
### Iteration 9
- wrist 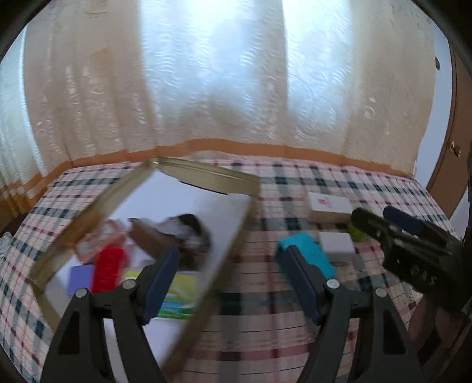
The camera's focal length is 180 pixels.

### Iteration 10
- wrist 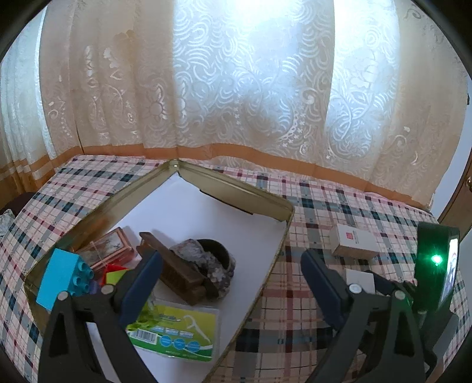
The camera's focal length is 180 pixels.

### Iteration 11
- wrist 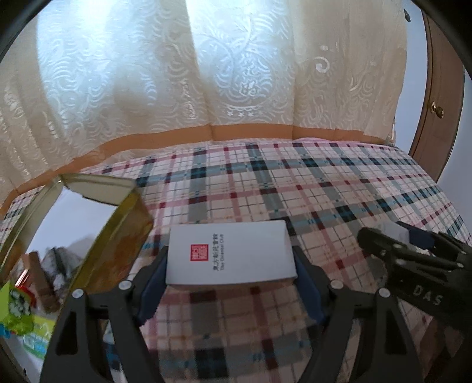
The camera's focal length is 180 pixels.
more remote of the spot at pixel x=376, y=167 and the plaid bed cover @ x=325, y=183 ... spot at pixel x=376, y=167
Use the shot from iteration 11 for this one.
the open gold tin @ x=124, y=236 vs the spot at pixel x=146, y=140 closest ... open gold tin @ x=124, y=236
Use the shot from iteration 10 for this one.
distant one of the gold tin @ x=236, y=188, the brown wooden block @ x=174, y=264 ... gold tin
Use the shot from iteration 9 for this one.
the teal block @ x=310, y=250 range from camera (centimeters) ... 17.2
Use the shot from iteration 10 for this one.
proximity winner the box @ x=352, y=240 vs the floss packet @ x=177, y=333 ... floss packet
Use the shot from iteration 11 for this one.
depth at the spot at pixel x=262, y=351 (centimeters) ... 9.3
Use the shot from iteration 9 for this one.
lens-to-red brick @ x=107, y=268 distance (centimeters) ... 14.9
